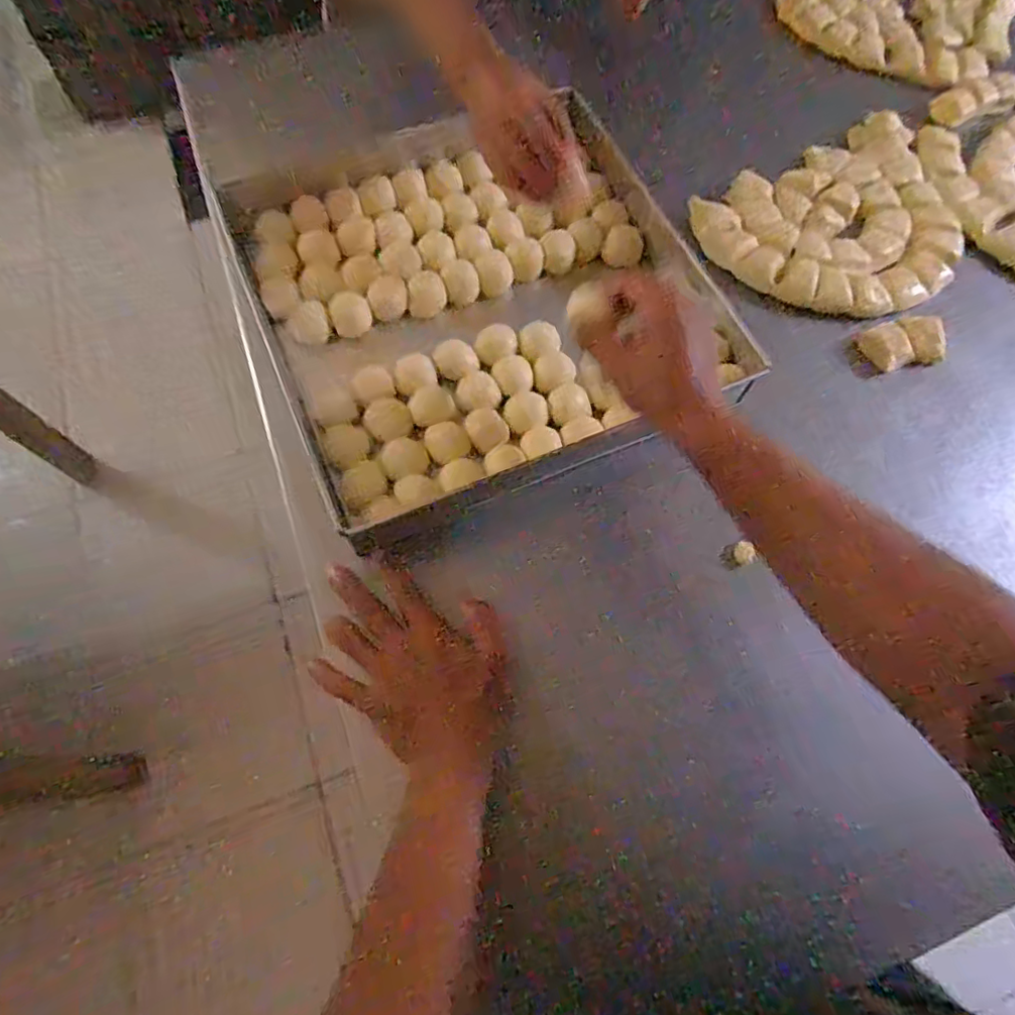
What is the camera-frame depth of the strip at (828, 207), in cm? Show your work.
Edge pixels: (703, 254), (919, 158)
True size across the line of sight ≈ 26.1 cm
Apparent size = √((919 - 703)² + (254 - 158)²) = 236 px
Focal length ≈ 610 px
Depth = focal length · true size / apparent size = 610 · 26.1 / 236 = 67.5 cm
